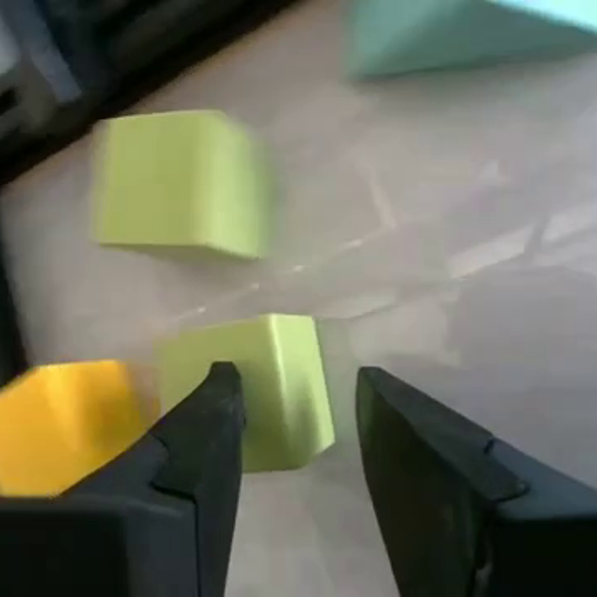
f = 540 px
(1) Compared with 50 millimetres, is the yellow-green block at <183, 193> wider? Return a boolean.
Solution: false
(2) Compared to the yellow block at <60, 422>, is the yellow-green block at <183, 193> more to the left or to the right in this photo?
Solution: right
(3) If the robot picked up the yellow-green block at <183, 193>, which way would it have to carry it in the image to reach the yellow block at <60, 422>, down or up?
Solution: down
